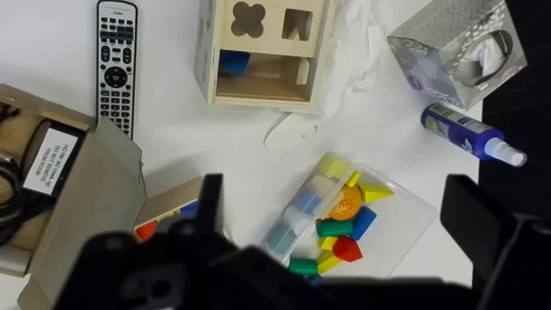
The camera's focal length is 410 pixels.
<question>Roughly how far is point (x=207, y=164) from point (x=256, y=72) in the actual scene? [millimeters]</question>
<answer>approx. 173 mm</answer>
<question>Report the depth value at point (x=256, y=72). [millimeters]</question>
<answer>approx. 603 mm</answer>
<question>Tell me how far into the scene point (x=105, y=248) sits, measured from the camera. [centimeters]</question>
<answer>approx. 10.2 cm</answer>
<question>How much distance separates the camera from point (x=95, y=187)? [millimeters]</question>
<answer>approx. 509 mm</answer>
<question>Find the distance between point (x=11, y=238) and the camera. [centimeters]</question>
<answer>approx. 59.6 cm</answer>
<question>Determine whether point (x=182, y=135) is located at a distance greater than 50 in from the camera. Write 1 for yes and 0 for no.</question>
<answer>0</answer>
